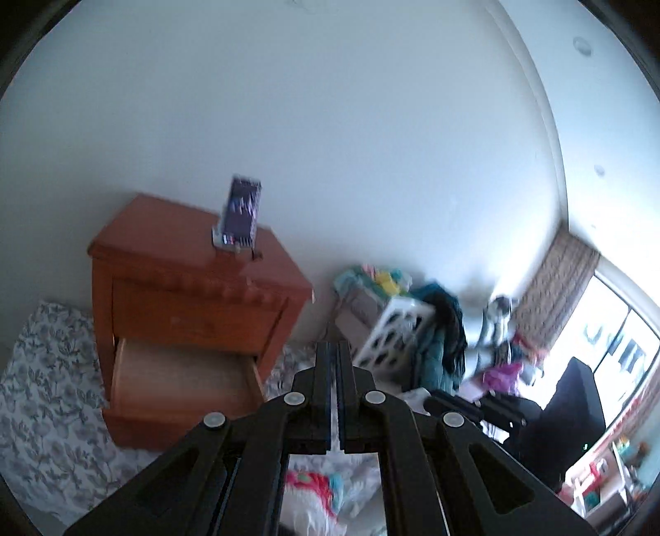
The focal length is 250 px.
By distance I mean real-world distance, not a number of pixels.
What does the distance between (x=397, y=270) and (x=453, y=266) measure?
518mm

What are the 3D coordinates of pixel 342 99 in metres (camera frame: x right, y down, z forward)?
(0.046, -0.633, 0.705)

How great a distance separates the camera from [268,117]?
0.646 m

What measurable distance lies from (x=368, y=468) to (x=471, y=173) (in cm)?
147.7

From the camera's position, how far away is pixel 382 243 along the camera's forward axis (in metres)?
1.118

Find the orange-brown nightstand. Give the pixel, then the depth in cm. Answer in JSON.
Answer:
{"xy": [186, 289], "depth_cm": 43.3}

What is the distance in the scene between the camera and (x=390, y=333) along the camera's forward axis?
1.034 meters

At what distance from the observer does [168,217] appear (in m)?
0.517

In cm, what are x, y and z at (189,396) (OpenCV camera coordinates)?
(-33.1, 26.7, 48.8)

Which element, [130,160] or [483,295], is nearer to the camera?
[130,160]

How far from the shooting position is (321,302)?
44.20 inches

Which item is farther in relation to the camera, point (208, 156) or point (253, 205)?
point (208, 156)

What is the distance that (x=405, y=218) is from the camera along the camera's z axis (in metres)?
1.104

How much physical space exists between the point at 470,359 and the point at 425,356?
0.805 metres

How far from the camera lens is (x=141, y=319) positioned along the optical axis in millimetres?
413

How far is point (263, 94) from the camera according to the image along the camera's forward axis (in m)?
0.598

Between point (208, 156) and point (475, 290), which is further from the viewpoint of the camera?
point (475, 290)

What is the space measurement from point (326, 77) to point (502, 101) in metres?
1.232
